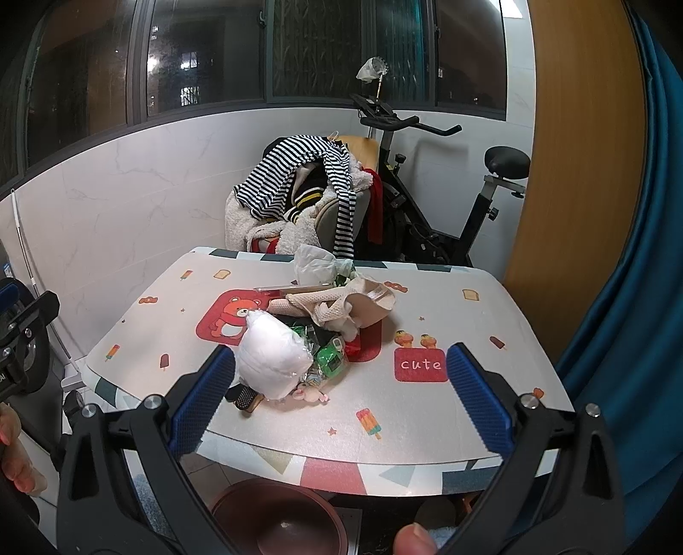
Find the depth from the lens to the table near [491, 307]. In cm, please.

54.6 centimeters

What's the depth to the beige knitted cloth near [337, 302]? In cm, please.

37.7 centimeters

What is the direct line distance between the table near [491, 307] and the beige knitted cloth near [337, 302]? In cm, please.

39.8 centimeters

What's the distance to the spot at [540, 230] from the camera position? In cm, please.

52.0 centimeters

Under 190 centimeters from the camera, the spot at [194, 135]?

Yes

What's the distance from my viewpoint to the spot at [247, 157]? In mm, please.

1157 millimeters

